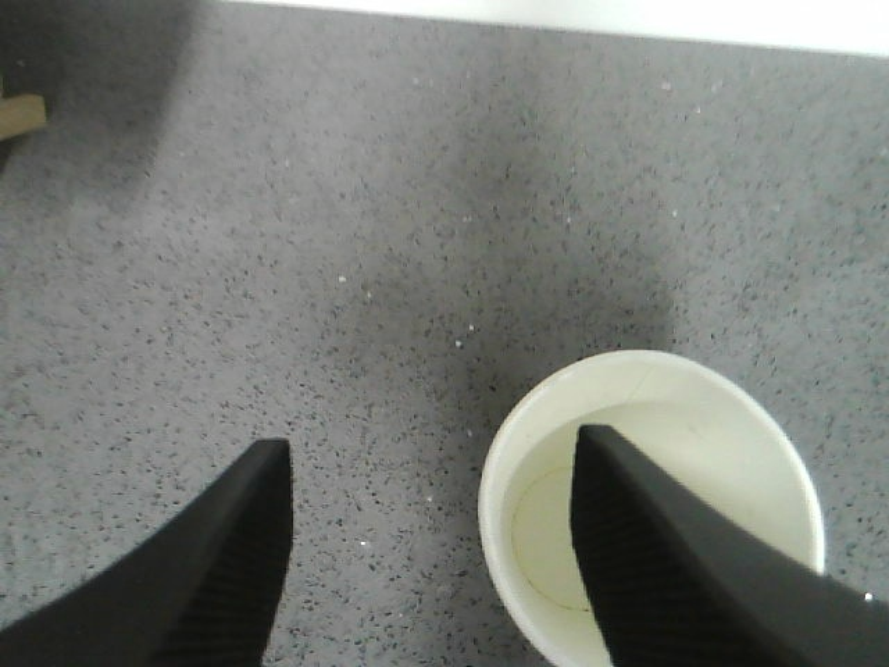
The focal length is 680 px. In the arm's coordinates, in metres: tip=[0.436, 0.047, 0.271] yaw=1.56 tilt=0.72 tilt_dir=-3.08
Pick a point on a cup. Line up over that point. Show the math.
Cup: pixel (686, 416)
Where the gripper would land: (450, 519)
Gap right in the picture ≈ 0.074 m
Gap up in the picture ≈ 0.027 m
Picture right, in the arm's axes = (cos(yaw), sin(yaw)) = (cos(1.56), sin(1.56)) = (0.011, 1.000)
Picture up, in the arm's axes = (-sin(yaw), cos(yaw)) = (-1.000, 0.011)
Move = gap right × picture right + gap up × picture up = 0.074 × (0.011, 1.000) + 0.027 × (-1.000, 0.011) = (-0.026, 0.074) m
New position = tip + move = (0.436, 0.047) + (-0.026, 0.074) = (0.410, 0.121) m
Length of the move = √((-0.026)² + 0.074²) = 0.078 m
Lined up already (within 0.02 m)? 0.078 ≥ 0.02, so no
